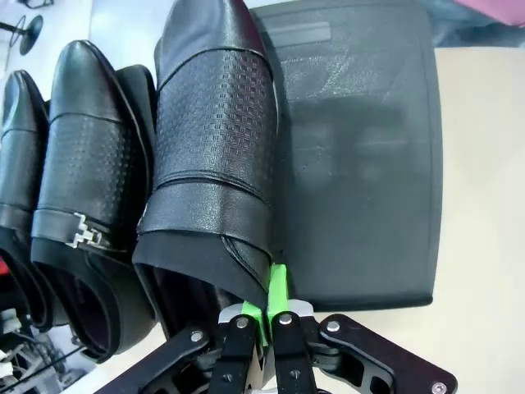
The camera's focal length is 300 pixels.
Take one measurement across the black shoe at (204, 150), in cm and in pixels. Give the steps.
Real size ~ 6.0 cm
Endpoints: (154, 145), (274, 159)
Apparent size = sqrt((274 - 154)**2 + (159 - 145)**2) = 121 px
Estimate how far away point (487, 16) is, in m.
0.257
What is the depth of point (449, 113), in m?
0.263
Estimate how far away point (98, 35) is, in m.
1.452
